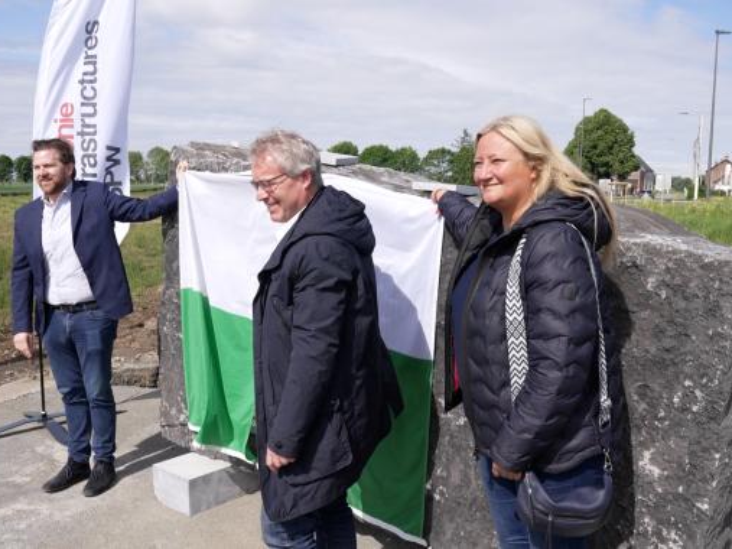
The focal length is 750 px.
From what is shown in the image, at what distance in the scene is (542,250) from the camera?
2.01 m

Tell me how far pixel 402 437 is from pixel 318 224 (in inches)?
50.4

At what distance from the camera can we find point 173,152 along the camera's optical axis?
442 cm

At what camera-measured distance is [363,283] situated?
8.25 feet

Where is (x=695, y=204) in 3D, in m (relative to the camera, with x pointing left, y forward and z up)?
(-11.01, 25.09, 2.34)

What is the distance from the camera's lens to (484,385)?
2.23m

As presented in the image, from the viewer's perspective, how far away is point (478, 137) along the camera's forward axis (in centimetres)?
229

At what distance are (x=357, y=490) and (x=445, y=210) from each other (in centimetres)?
147

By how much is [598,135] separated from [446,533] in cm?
5618

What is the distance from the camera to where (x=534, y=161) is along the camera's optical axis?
221 cm

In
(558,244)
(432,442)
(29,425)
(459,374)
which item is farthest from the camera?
(29,425)

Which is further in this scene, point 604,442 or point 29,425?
point 29,425

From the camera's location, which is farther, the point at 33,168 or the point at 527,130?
the point at 33,168

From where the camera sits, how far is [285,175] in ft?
8.24

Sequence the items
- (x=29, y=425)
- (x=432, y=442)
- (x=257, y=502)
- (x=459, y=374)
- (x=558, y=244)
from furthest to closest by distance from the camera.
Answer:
(x=29, y=425) → (x=257, y=502) → (x=432, y=442) → (x=459, y=374) → (x=558, y=244)

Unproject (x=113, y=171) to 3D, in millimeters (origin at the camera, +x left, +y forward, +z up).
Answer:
(1800, 5298, 735)

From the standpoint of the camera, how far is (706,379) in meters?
2.43

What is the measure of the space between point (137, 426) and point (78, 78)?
2496 millimetres

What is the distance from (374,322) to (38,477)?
2.91 metres

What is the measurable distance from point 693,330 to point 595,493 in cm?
69

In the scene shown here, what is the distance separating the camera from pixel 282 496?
2.55 meters

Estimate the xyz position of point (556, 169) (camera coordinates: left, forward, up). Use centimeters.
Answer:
(-56, 219, 31)

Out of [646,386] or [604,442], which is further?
[646,386]
